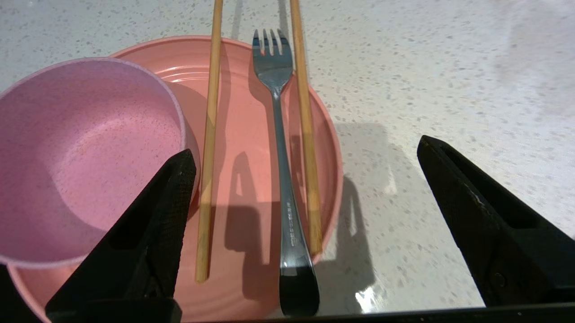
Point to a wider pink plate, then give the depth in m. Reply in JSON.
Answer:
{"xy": [251, 135], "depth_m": 0.208}

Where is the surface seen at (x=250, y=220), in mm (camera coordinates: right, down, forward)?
(-23, 35, 188)

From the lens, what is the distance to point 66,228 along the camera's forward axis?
0.571 ft

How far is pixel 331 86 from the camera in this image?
0.706 ft

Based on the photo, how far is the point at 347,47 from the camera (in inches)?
8.82

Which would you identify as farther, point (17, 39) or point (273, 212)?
point (17, 39)

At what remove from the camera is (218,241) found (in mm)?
184

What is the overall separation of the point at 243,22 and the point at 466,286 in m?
0.248

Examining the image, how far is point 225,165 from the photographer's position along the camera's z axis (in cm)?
20.2

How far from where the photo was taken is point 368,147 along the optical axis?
196mm

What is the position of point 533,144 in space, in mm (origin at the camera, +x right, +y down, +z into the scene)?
(161, -14, 190)

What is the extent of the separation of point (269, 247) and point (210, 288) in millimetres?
42

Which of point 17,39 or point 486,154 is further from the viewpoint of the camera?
point 17,39

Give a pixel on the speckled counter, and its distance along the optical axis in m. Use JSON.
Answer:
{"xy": [449, 67], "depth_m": 0.211}

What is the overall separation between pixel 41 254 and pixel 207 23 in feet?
0.667

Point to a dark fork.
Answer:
(281, 148)

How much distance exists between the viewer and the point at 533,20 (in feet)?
0.730

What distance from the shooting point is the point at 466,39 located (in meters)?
0.219

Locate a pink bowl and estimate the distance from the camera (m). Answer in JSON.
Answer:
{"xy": [81, 152], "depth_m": 0.196}

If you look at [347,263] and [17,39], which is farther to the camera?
[17,39]

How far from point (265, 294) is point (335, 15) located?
0.705 ft
